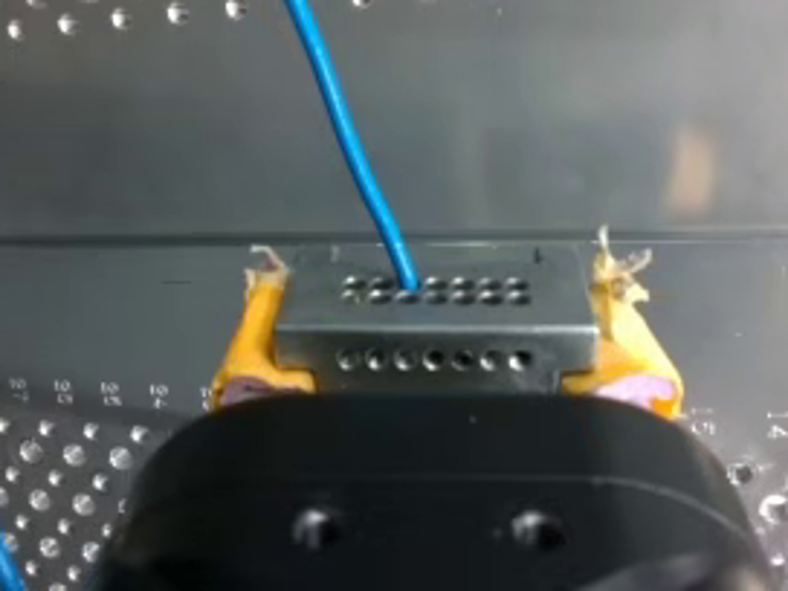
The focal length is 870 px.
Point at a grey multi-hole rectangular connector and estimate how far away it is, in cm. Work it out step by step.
Pixel: (491, 331)
Edges: (276, 335), (591, 316)
Size in the image = √((591 - 276)² + (335 - 316)²) = 316 px
Actual size ≈ 4.1 cm
Distance from the camera = focal length · actual size / size in the image = 870 · 4.1 / 316 = 11.3 cm
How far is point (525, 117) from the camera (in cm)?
23.9
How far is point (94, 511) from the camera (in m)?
0.33
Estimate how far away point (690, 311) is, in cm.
24.0
